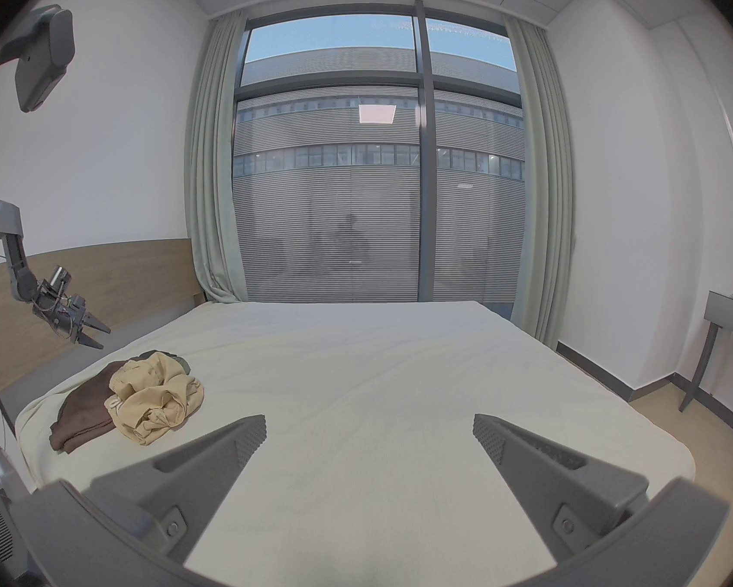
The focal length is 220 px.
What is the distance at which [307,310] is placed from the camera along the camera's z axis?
1293 mm

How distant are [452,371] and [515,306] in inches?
44.19

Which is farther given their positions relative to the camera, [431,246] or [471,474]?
[431,246]

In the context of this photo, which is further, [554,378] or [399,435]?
[554,378]

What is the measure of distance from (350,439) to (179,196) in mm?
1760

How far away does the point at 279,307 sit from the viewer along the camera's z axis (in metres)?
1.354

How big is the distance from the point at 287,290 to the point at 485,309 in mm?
1349

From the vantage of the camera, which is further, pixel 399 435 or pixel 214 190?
pixel 214 190

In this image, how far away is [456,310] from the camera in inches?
49.46

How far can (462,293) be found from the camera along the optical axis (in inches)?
59.94

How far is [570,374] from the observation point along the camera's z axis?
549mm

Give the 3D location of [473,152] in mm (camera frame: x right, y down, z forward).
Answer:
(737, -981, 1331)

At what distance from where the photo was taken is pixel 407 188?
147.6cm

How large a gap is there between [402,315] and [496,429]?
1.108 m

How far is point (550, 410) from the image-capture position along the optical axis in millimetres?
421

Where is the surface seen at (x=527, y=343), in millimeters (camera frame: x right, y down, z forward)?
(660, 199, 791)

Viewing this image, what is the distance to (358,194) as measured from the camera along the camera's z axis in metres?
1.485

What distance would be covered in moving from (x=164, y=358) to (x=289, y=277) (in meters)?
1.137

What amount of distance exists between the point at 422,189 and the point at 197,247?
1.563 metres

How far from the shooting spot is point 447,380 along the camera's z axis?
601 millimetres

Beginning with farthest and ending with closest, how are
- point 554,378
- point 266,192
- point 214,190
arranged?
point 266,192
point 214,190
point 554,378

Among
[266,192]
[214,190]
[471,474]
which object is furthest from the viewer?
[266,192]

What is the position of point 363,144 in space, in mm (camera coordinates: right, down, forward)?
(-20, -1024, 1403)
